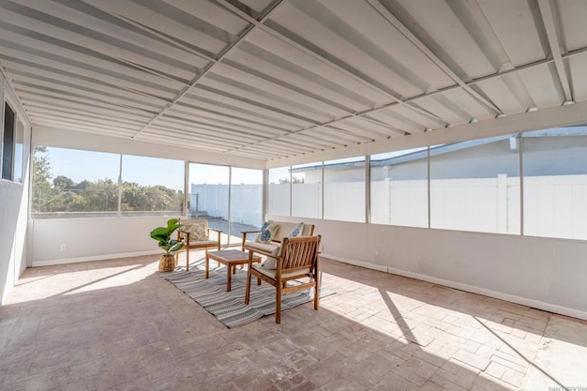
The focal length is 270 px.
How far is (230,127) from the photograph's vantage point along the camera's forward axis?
4.54 metres

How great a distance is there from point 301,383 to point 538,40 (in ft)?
10.2

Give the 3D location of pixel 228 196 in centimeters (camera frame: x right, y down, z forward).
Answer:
(-180, 2, 743)

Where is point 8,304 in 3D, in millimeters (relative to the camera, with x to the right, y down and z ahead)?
(-3360, 1285, 3189)

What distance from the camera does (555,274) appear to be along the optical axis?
328 cm

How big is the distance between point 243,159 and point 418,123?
4818mm

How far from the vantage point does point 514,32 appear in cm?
194

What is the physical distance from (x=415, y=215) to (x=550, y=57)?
292cm

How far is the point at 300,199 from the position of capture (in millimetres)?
7070

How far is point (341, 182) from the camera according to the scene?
608cm

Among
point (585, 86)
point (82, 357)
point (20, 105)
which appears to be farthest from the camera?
point (20, 105)

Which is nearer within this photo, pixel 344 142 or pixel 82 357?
pixel 82 357

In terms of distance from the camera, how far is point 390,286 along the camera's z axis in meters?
4.13

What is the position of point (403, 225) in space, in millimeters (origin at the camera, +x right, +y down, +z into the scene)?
(2018, 547, 4863)

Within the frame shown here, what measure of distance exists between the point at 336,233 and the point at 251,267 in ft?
9.94

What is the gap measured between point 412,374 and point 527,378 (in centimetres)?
86

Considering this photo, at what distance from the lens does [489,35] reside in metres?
2.00

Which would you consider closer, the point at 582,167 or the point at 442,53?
the point at 442,53

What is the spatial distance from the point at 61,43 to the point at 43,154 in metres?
3.83

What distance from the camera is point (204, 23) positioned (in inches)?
78.6

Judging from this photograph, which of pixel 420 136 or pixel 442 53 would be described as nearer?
pixel 442 53

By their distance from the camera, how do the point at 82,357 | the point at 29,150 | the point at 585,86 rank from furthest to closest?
1. the point at 29,150
2. the point at 585,86
3. the point at 82,357

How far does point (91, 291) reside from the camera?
3706 millimetres
